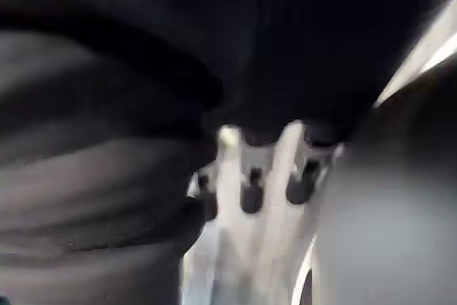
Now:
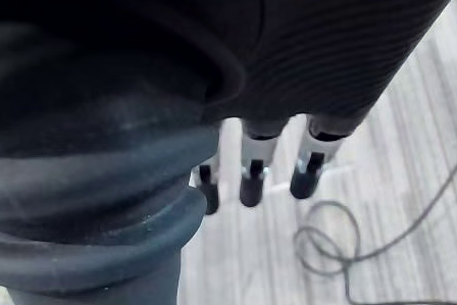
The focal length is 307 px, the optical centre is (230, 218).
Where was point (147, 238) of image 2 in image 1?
on the gripper
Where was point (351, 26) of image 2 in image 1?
on the gripper
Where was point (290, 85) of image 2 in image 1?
on the gripper
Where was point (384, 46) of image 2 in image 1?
on the gripper
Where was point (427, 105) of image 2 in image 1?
out of view
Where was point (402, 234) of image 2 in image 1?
out of view
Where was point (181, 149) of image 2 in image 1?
on the gripper
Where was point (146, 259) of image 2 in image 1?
on the gripper
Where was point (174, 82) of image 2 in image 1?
on the gripper
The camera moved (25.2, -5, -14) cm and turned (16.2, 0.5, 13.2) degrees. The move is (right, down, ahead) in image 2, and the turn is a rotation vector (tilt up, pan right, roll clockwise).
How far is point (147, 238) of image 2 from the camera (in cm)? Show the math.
In image 1: it moves with the camera, so can't triangulate
Depth ≈ 6.3 cm
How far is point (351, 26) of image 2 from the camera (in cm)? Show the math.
In image 1: it moves with the camera, so can't triangulate
Depth ≈ 5.8 cm
